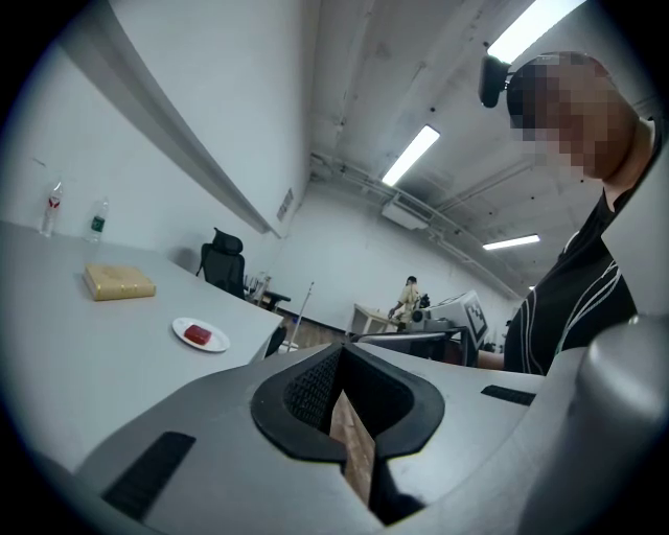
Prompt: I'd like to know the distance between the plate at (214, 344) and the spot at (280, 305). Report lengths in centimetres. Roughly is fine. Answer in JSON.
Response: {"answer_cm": 303}

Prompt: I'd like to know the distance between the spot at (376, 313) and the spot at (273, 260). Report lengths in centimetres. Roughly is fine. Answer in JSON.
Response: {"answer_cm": 235}

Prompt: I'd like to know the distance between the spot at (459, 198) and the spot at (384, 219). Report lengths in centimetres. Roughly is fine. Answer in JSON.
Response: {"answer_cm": 168}

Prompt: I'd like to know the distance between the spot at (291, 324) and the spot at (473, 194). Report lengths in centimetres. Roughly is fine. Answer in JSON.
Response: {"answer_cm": 403}

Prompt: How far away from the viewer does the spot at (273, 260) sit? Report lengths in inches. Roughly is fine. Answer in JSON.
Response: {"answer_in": 125}

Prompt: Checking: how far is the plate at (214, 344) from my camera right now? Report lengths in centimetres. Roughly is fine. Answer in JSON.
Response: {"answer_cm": 33}

